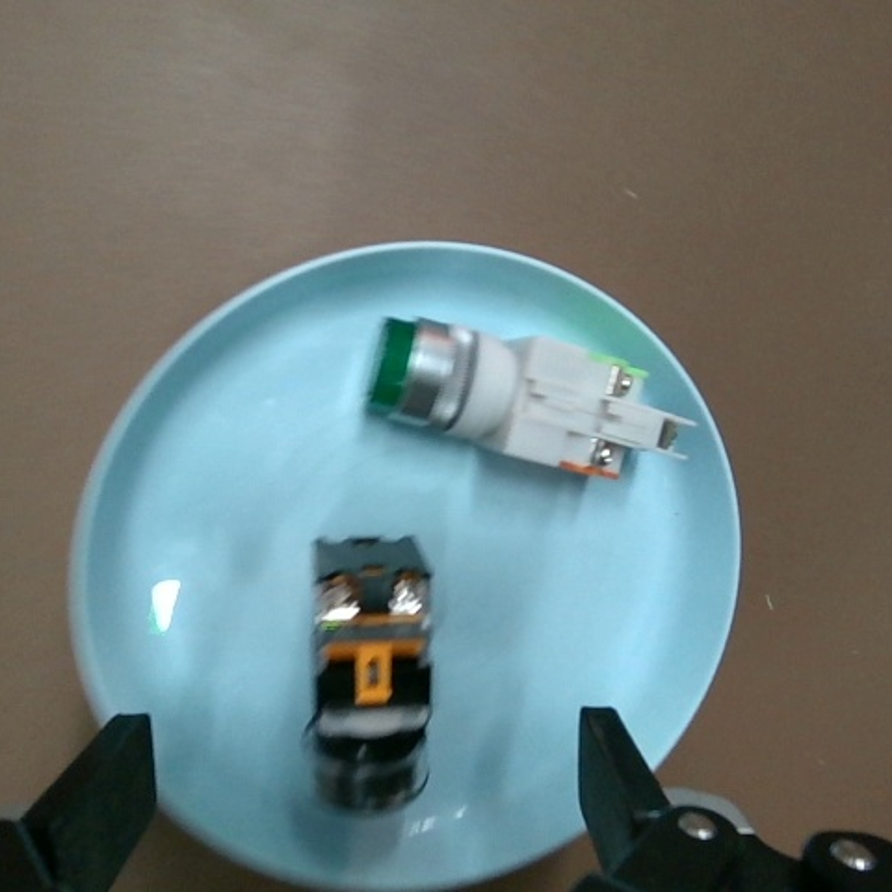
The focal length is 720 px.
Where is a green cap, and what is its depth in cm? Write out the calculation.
Pixel: (393, 361)
Opposite edges: (382, 411), (400, 320)
Span in the image = √((400 - 382)² + (411 - 320)²) = 93 px
True span ≈ 2.3 cm
Distance = focal length × true span / span in the image = 720 × 2.3 / 93 = 17.8 cm
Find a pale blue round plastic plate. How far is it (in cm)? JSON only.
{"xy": [586, 590], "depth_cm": 22.1}
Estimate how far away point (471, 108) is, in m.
0.198
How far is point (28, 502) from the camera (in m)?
0.193
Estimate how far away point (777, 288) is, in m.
0.222
